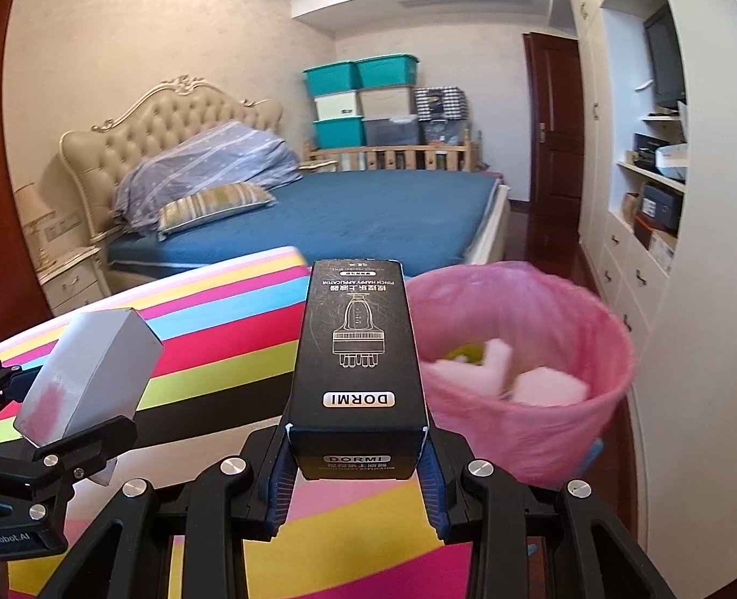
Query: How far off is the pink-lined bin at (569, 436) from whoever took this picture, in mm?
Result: About 173mm from the camera.
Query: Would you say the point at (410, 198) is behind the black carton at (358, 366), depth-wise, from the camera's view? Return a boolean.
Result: True
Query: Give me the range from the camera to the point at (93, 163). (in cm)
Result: 138.9cm.
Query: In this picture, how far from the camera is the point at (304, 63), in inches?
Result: It's 122.2in away.
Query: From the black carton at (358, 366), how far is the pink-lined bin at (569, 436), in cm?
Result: Around 16.5cm.
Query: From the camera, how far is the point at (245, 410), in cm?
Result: 22.9cm.
